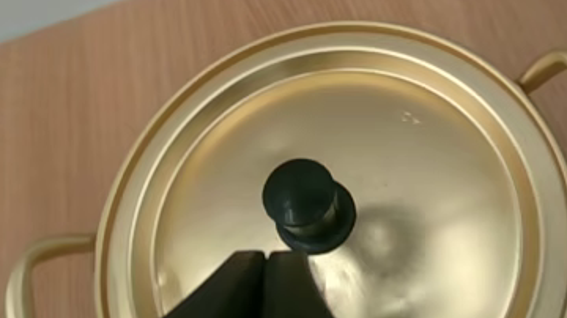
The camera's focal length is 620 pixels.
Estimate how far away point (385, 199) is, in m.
0.212
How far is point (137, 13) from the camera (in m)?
0.372
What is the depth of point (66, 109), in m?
0.349
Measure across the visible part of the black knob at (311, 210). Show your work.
Physical size ≈ 3.4 cm
Edges: (281, 164), (336, 247)
Apparent size = sqrt((336 - 281)^2 + (247 - 164)^2) = 100 px
